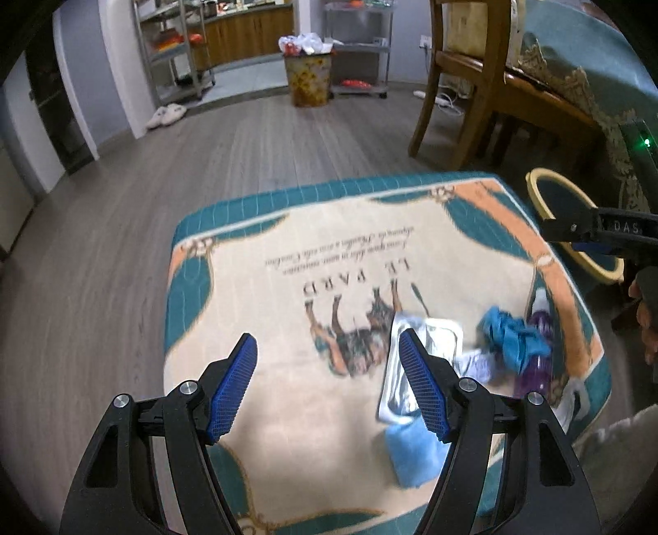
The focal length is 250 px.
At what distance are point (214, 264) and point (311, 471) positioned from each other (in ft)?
0.72

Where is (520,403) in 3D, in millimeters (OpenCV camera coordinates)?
(66, 46, 60)

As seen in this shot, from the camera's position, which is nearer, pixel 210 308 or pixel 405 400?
pixel 405 400

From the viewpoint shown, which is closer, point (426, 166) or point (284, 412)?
point (284, 412)

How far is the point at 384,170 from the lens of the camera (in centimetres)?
73.6

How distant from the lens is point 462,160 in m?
0.47

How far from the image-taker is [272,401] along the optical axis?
7.12 inches

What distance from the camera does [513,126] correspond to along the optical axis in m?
0.64

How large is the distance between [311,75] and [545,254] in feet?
3.83

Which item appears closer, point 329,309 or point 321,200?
point 329,309

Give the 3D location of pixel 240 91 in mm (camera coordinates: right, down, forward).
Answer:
(-637, -1284, 1384)

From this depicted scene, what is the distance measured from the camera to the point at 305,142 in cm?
84.6

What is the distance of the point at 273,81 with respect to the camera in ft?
4.87

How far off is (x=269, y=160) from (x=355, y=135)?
1.153 ft

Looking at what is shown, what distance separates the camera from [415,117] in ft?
3.32

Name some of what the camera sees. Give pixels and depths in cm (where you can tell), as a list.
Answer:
- wooden chair [488, 82]: 30.6 cm
- patterned waste bin [306, 78]: 92.6 cm
- teal lace-edged cloth [596, 91]
- silver foil packet [432, 342]: 20.4 cm
- light blue cloth [415, 457]

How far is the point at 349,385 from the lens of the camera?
0.19m

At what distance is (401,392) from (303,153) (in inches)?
31.97
